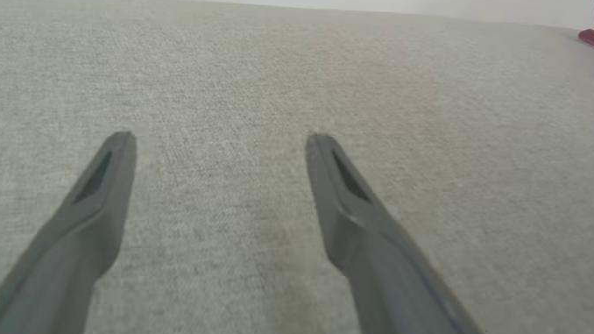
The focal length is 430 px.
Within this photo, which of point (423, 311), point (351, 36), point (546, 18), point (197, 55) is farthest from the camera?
point (546, 18)

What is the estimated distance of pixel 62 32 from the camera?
0.175 meters

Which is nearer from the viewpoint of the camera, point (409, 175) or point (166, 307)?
point (166, 307)

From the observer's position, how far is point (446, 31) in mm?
347

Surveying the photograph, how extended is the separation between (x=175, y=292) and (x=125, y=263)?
1.4 centimetres

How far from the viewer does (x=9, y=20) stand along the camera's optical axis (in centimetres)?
16.9

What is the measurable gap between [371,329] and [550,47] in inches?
15.09

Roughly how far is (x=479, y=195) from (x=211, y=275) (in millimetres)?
107

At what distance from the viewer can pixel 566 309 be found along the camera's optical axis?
140 mm

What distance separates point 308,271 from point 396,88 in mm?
132

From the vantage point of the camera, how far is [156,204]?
11.5 cm

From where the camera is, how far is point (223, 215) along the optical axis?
12.0 cm

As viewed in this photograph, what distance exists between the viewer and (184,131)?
5.61 inches

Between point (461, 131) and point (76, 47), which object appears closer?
point (76, 47)

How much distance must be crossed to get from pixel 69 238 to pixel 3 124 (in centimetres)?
7.6

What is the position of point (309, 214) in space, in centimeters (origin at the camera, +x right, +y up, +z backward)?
(0.3, -1.4, -13.2)

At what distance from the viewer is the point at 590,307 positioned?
14.4 centimetres

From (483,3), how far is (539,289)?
648 millimetres

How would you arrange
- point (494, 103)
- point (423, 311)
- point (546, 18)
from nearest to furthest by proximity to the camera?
1. point (423, 311)
2. point (494, 103)
3. point (546, 18)

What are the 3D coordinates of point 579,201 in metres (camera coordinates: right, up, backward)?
(0.108, -0.013, -0.188)

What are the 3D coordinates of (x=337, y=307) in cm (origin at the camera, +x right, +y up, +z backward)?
(0.9, -3.4, -11.2)

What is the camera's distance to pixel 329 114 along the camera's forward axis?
181 millimetres

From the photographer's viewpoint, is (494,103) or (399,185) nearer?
(399,185)
